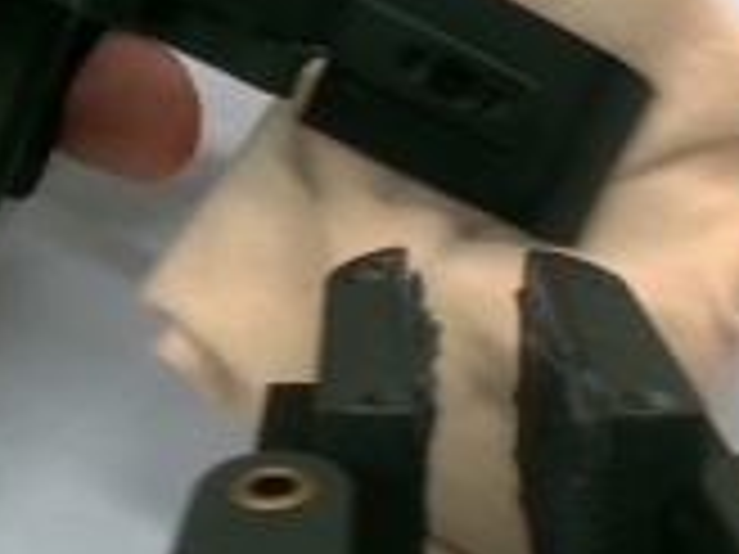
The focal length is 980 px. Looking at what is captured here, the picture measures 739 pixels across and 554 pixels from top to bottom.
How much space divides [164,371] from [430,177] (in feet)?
0.21

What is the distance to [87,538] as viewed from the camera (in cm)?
13.3

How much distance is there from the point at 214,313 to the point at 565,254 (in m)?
0.04

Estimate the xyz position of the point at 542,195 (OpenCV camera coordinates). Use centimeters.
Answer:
(1.8, -0.8, 10.0)

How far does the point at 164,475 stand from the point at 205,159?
6.3 centimetres

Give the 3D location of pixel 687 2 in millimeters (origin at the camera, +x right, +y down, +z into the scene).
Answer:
(33, -28, 101)

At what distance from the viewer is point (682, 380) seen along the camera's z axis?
74 mm

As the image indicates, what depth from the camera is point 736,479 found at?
68 mm

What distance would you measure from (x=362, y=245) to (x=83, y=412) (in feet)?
0.20

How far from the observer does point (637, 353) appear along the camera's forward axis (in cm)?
7.8

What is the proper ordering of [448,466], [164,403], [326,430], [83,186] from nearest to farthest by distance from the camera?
[326,430] → [448,466] → [164,403] → [83,186]

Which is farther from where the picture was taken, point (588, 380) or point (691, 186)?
point (691, 186)

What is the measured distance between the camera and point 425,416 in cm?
7.6

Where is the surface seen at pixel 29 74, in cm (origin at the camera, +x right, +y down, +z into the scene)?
(-3.6, -2.1, 10.4)

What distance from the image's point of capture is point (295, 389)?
8.6 centimetres

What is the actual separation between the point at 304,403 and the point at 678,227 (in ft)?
0.15

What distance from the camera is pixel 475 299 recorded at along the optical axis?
0.10 meters

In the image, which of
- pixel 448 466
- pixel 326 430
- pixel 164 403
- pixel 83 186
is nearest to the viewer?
pixel 326 430

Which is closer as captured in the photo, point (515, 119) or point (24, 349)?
point (515, 119)

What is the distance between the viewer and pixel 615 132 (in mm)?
100

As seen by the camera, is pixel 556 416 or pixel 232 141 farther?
pixel 232 141

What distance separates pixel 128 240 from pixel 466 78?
0.09 m

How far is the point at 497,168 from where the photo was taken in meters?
0.10
